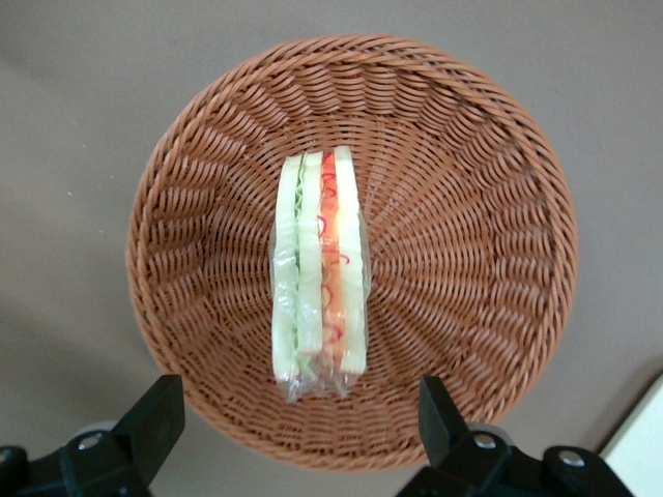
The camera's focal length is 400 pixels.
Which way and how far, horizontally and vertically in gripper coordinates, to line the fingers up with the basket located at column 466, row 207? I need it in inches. You'd move 4.3 in to the right and 2.5 in up.
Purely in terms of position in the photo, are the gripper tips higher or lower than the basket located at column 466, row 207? The gripper tips are lower in the photo.
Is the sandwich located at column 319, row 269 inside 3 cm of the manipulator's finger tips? No.
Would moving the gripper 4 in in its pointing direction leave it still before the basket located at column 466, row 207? Yes.
